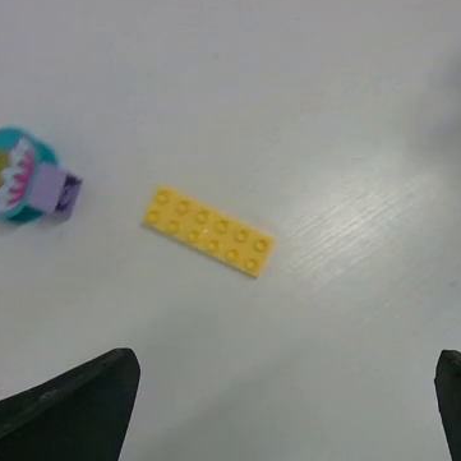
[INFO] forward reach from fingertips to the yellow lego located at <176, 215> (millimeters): 202
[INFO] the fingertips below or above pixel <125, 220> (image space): below
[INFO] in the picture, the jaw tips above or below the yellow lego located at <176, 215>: below
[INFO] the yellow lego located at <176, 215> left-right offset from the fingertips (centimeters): left by 8.8
